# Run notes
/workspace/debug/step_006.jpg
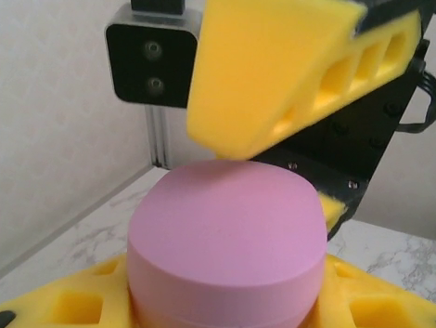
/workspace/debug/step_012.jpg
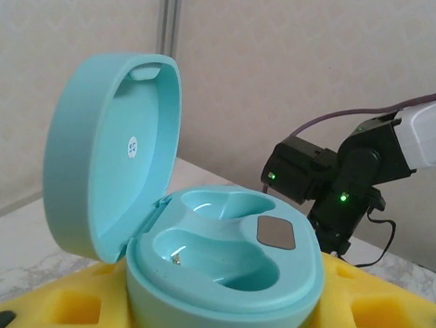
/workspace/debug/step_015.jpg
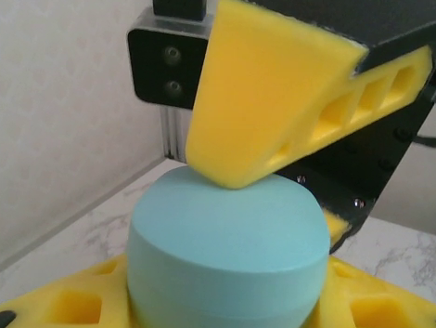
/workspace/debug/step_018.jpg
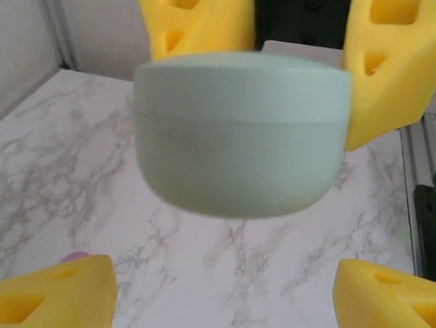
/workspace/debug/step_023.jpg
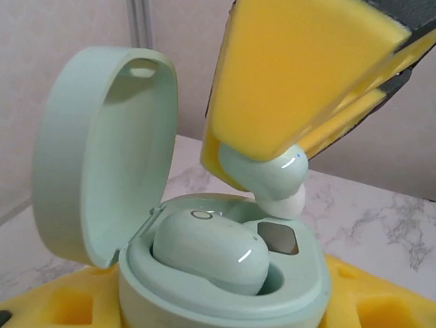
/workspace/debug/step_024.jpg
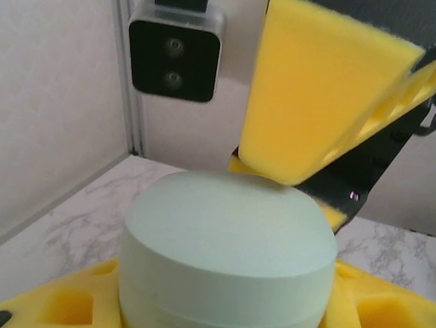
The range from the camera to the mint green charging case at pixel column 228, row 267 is 5.1 cm.
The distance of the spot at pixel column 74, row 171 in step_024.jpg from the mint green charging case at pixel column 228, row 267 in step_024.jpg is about 78.0 cm.
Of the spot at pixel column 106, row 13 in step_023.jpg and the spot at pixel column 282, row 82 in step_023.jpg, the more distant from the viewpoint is the spot at pixel column 106, row 13 in step_023.jpg.
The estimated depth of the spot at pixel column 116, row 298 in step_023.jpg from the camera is 6.6 cm.
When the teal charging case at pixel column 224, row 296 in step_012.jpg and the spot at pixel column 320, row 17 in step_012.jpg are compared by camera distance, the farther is the spot at pixel column 320, row 17 in step_012.jpg.
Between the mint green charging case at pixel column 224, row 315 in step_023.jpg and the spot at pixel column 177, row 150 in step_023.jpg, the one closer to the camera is the mint green charging case at pixel column 224, row 315 in step_023.jpg.
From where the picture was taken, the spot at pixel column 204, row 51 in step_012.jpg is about 79.7 cm away.
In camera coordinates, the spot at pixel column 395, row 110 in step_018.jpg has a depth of 8.6 cm.
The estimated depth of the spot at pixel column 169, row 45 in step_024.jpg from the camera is 16.0 cm.
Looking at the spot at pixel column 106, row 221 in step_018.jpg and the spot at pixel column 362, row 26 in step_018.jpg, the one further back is the spot at pixel column 106, row 221 in step_018.jpg.
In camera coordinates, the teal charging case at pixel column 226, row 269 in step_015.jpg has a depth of 5.6 cm.
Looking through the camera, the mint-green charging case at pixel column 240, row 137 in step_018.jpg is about 5.0 cm away.
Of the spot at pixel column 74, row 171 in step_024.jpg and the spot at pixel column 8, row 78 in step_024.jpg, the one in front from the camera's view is the spot at pixel column 8, row 78 in step_024.jpg.
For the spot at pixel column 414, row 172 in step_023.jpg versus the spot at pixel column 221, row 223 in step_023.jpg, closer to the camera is the spot at pixel column 221, row 223 in step_023.jpg.
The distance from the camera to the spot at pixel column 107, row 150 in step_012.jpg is 7.8 cm.
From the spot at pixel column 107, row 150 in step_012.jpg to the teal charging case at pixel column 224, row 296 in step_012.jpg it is 4.0 cm.
